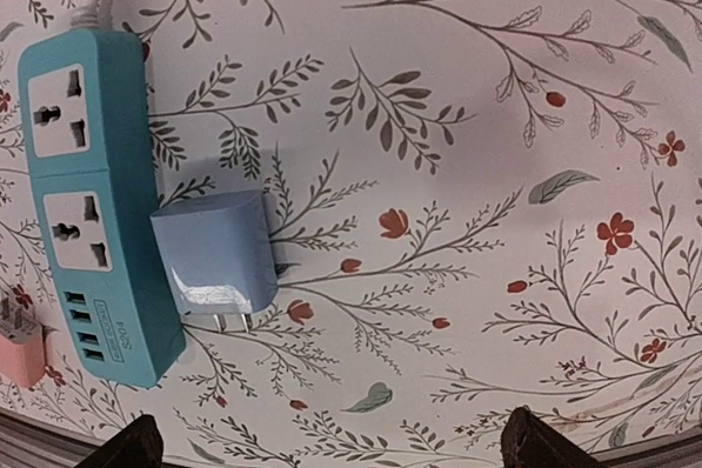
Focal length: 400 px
Is the teal power strip most distant from the left or right edge of the photo?
right

If the image is covered over from the top downward, is the teal power strip hidden before the pink plug?
yes

Would you be wrong to say the pink plug is in neither the centre nor the right of the picture?
no

With only the camera's flash as light, would the pink plug receive more flash light than the teal power strip?
no

Which side of the image centre is crowded by the pink plug, left or right?
left

